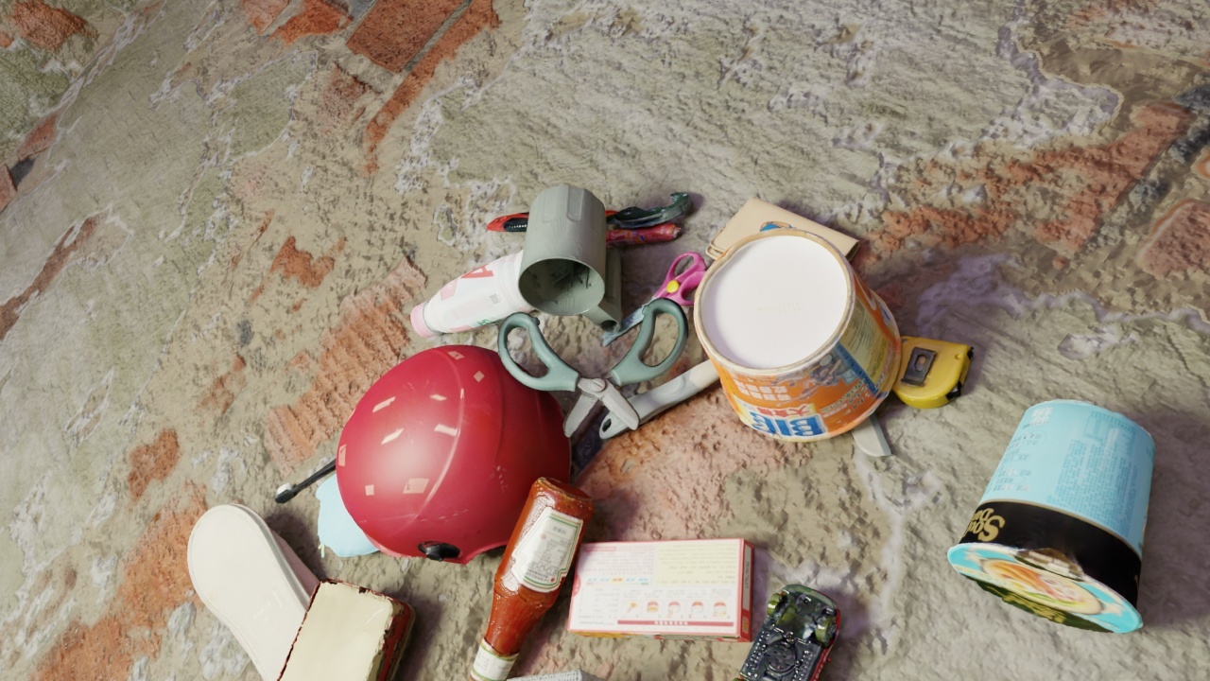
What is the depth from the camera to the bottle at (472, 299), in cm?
95.8
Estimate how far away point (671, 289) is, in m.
0.85
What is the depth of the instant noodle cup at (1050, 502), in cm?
55.8
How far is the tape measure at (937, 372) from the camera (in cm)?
68.1
